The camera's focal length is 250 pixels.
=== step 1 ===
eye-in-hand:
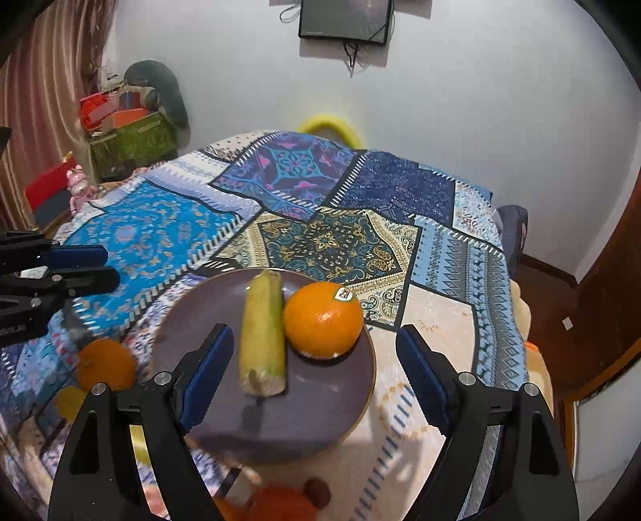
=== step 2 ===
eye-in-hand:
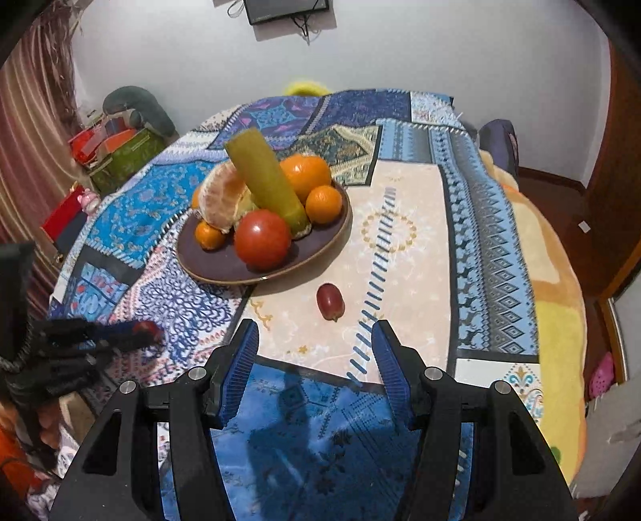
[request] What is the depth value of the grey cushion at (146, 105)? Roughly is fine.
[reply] About 1.02m.
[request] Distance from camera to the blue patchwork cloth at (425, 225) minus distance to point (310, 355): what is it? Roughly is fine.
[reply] About 0.06m further away.
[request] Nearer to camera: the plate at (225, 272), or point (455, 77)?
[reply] The plate at (225, 272) is closer.
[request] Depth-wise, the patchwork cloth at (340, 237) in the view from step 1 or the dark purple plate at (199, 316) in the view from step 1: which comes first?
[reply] The dark purple plate is closer.
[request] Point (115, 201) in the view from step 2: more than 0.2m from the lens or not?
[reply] Yes
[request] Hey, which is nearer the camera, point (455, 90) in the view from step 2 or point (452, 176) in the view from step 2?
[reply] Closer: point (452, 176) in the view from step 2
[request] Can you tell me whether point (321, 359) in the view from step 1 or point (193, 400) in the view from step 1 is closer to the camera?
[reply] Point (193, 400) in the view from step 1 is nearer the lens.
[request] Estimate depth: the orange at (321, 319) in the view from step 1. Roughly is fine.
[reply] Roughly 0.18m from the viewpoint.
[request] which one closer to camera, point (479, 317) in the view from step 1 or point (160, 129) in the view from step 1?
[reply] Point (479, 317) in the view from step 1 is closer to the camera.
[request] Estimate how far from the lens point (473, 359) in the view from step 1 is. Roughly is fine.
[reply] It's roughly 0.21m from the lens.
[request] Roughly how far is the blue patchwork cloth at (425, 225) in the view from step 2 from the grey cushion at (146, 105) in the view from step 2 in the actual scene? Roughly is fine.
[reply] My estimate is 1.68m.
